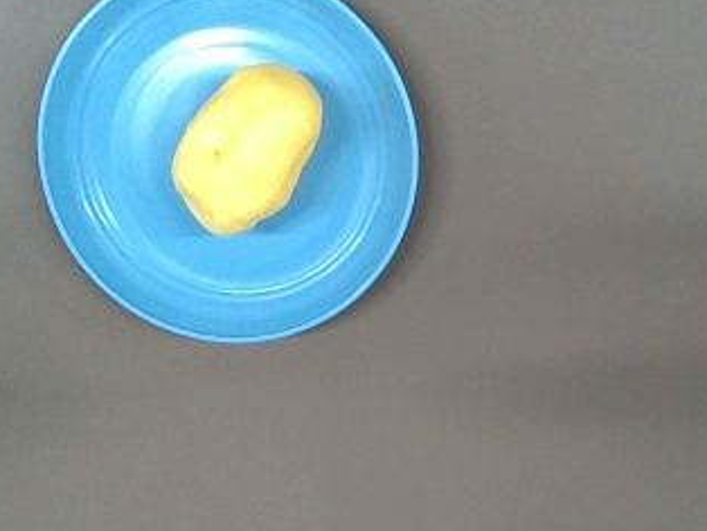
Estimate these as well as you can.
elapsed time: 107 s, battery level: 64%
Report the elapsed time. The elapsed time is 107 s.
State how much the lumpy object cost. I can't tell its price from the photo.
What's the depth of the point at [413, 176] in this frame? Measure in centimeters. 45.6 centimetres
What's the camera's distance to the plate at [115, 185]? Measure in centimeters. 48.0 centimetres
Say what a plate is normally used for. Holding and serving food
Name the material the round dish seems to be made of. Probably plastic
